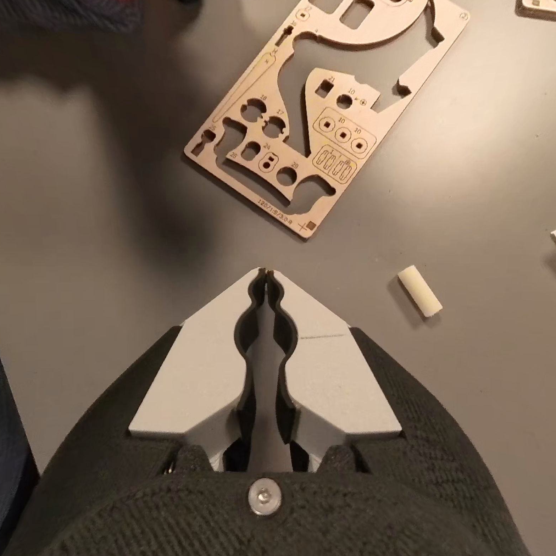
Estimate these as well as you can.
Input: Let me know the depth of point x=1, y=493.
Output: Somewhere near 193 mm.
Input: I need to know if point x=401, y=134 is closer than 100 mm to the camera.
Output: no
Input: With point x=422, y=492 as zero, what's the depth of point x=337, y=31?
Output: 132 mm more distance.
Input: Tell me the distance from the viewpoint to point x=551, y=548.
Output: Point x=551, y=548 sits about 137 mm away.
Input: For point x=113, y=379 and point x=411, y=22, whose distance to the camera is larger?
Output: That's point x=411, y=22.
